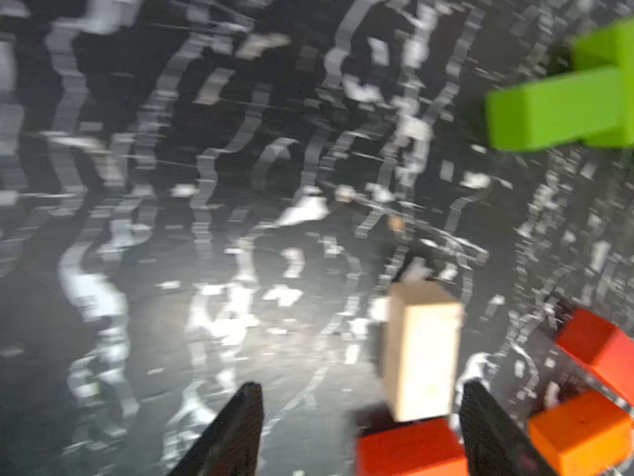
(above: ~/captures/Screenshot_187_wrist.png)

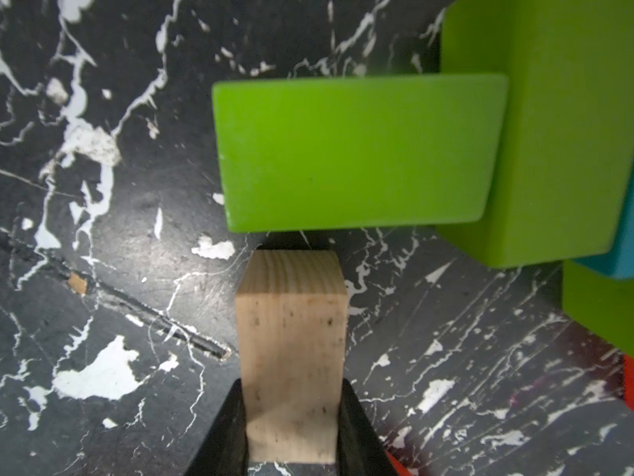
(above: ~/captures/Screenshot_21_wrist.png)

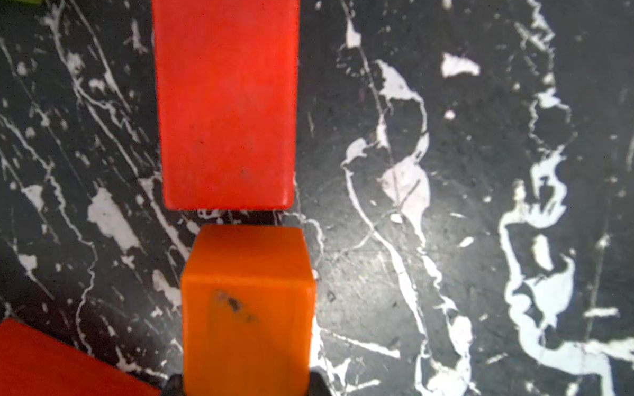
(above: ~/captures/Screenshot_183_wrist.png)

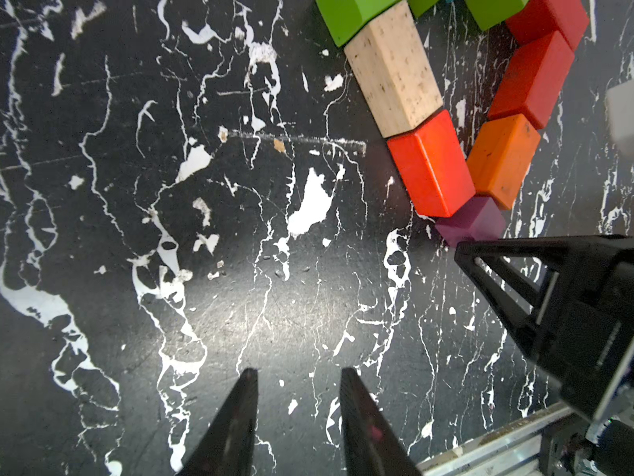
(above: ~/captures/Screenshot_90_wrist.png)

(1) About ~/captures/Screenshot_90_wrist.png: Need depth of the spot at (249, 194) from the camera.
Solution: The depth is 15.6 cm.
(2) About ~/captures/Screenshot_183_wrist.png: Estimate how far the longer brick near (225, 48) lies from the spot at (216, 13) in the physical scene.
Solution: Roughly 0.6 cm.
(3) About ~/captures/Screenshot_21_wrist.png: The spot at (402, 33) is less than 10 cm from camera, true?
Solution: yes
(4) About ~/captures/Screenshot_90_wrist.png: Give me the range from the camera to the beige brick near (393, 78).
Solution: Somewhere near 15.2 cm.
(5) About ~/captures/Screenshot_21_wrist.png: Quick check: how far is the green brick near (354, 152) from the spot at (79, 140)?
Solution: Straight line: 8.4 cm.
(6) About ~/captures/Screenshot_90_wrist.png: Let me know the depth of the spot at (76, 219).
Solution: Looks like 12.3 cm.
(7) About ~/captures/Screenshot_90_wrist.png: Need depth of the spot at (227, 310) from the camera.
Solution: About 16.0 cm.
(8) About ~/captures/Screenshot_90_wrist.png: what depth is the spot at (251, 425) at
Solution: Depth: 8.0 cm.
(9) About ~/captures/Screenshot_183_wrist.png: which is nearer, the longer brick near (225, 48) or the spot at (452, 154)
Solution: The longer brick near (225, 48), it seems.
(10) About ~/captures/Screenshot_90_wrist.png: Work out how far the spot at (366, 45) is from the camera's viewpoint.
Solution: The spot at (366, 45) sits about 15.1 cm away.
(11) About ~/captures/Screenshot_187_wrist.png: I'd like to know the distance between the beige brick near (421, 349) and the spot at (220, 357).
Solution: About 10.0 cm, straight-line.
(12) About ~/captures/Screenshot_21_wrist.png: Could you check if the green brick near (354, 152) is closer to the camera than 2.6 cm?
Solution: no
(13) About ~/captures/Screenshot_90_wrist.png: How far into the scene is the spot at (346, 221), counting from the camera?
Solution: Approximately 18.5 cm.
